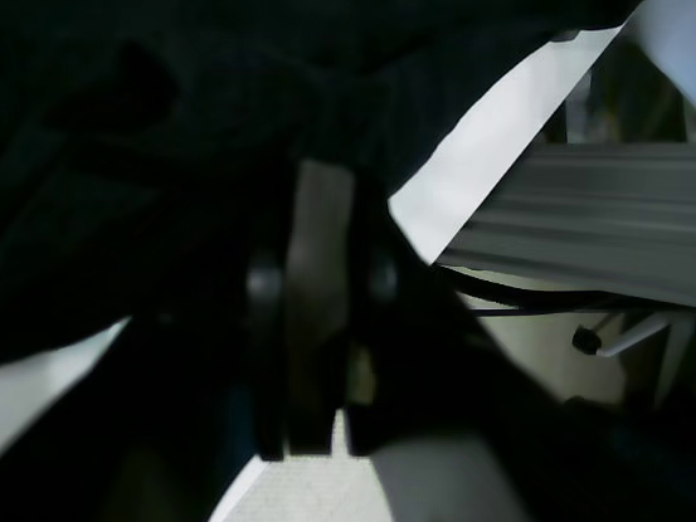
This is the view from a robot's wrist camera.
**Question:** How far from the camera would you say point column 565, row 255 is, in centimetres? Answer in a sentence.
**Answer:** Point column 565, row 255 appears at a camera distance of 36.2cm.

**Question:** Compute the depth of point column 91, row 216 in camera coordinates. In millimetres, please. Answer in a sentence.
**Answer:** The camera is separated from point column 91, row 216 by 211mm.

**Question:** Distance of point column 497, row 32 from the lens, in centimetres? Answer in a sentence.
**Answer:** The z-distance from the camera to point column 497, row 32 is 29.4cm.

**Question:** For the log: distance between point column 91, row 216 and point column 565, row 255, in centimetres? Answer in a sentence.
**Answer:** The direct distance between point column 91, row 216 and point column 565, row 255 works out to 24.5cm.

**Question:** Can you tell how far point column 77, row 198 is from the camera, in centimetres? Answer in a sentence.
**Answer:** From where the picture was taken, point column 77, row 198 is about 20.9cm away.

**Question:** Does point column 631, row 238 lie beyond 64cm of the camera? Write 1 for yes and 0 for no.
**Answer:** 0

